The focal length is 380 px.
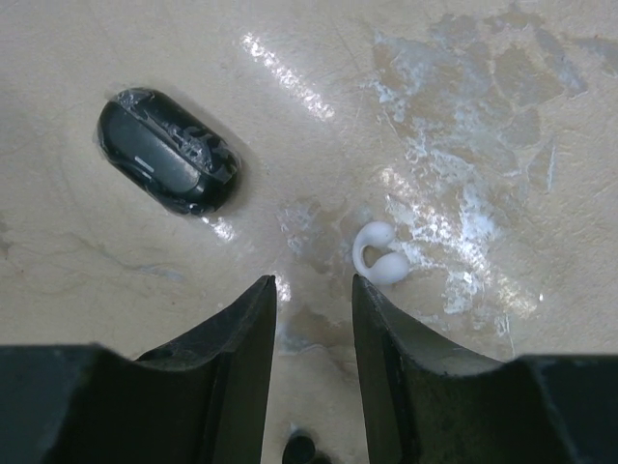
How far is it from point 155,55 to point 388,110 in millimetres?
113

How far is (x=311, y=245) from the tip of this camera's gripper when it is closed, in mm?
30

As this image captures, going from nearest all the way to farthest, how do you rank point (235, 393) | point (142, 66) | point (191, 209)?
point (235, 393)
point (191, 209)
point (142, 66)

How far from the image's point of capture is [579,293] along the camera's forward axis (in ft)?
0.539

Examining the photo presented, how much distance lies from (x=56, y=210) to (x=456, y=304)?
19.9 cm

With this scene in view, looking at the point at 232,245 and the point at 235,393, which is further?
the point at 232,245

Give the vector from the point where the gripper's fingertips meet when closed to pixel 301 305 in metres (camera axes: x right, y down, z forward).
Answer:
(-0.006, 0.014, 0.029)

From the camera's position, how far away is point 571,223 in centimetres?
16.3

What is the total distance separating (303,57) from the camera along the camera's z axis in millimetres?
171

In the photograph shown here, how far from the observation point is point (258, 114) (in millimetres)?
175

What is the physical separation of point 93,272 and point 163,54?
0.366ft

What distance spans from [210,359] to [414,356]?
3.7cm

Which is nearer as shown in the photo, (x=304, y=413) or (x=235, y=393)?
(x=235, y=393)

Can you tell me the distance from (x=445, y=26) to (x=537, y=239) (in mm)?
101

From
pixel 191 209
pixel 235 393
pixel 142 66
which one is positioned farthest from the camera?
pixel 142 66

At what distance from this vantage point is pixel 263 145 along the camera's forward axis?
6.90 inches

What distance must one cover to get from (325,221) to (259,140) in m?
0.048

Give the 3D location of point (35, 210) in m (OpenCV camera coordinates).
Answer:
(-0.143, -0.014, 0.190)

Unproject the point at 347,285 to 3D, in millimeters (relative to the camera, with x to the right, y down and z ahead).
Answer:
(14, 22, 175)

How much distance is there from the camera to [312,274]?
17.7 centimetres

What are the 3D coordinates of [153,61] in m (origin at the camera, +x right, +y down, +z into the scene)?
(-0.078, -0.084, 0.178)

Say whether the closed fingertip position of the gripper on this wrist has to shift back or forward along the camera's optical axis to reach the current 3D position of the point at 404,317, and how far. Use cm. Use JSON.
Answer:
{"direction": "back", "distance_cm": 5.1}

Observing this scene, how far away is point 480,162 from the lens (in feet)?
0.542

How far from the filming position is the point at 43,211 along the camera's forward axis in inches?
7.47

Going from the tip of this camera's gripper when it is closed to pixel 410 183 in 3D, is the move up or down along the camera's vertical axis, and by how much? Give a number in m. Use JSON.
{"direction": "up", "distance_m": 0.042}

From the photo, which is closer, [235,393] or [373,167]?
[235,393]

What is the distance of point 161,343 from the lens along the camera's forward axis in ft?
0.615
